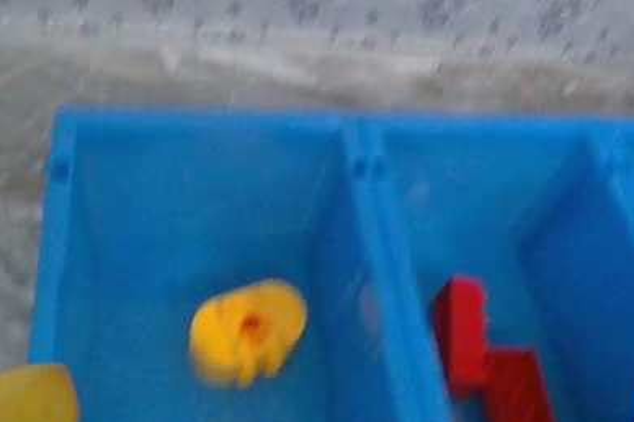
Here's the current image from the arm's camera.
tool tip to the blue tray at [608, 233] - 31.7 cm
